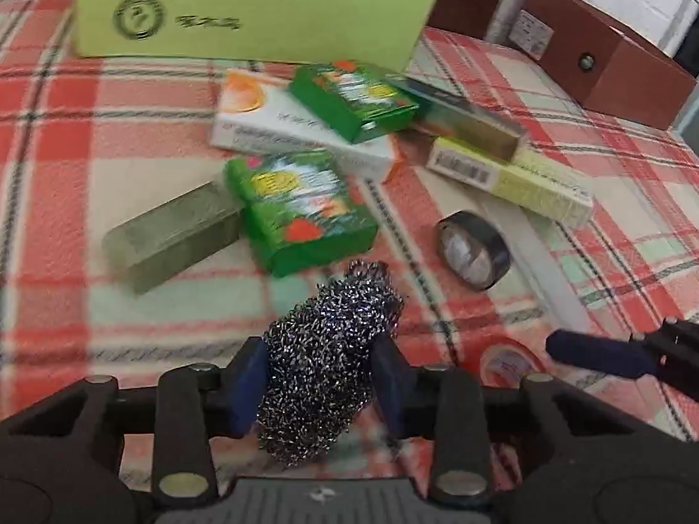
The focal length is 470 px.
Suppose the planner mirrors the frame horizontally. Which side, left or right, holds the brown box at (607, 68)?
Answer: left
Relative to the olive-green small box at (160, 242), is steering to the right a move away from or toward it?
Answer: away from
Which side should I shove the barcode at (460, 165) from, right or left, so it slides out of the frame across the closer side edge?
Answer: left
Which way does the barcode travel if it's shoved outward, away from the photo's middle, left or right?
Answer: right
